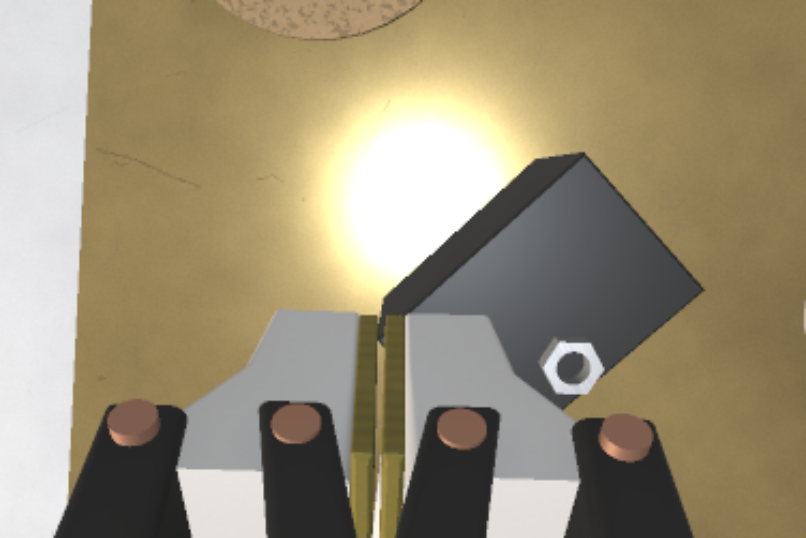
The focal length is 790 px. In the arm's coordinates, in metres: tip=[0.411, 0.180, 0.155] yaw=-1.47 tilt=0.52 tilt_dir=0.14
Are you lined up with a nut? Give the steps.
Nut: at (571, 382)
Where the gripper would land: (395, 253)
Offset right in the image ≈ 0.045 m
Offset up in the image ≈ -0.024 m
Image right, in the arm's axes = (cos(yaw), sin(yaw)) = (cos(-1.47), sin(-1.47)) = (0.101, -0.995)
Image up, in the arm's axes = (-sin(yaw), cos(yaw)) = (0.995, 0.101)
Move = offset right · image right + offset up · image up = 0.045 · (0.101, -0.995) + (-0.024) · (0.995, 0.101) = (-0.019, -0.047) m
Goal = tip + move = (0.411, 0.180) + (-0.019, -0.047) = (0.392, 0.133) m
Length of the move = √((-0.019)² + (-0.047)²) = 0.051 m
Lined up (within 0.02 m)? 0.051 ≥ 0.02, so no
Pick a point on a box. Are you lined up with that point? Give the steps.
Box: at (551, 271)
Where the gripper would land: (395, 253)
Offset right in the image ≈ 0.040 m
Offset up in the image ≈ 0.003 m
Image right, in the arm's axes = (cos(yaw), sin(yaw)) = (cos(-1.47), sin(-1.47)) = (0.101, -0.995)
Image up, in the arm's axes = (-sin(yaw), cos(yaw)) = (0.995, 0.101)
Move = offset right · image right + offset up · image up = 0.040 · (0.101, -0.995) + 0.003 · (0.995, 0.101) = (0.007, -0.039) m
Goal = tip + move = (0.411, 0.180) + (0.007, -0.039) = (0.418, 0.141) m
Length of the move = √(0.007² + (-0.039)²) = 0.040 m
Lined up (within 0.02 m)? 0.040 ≥ 0.02, so no
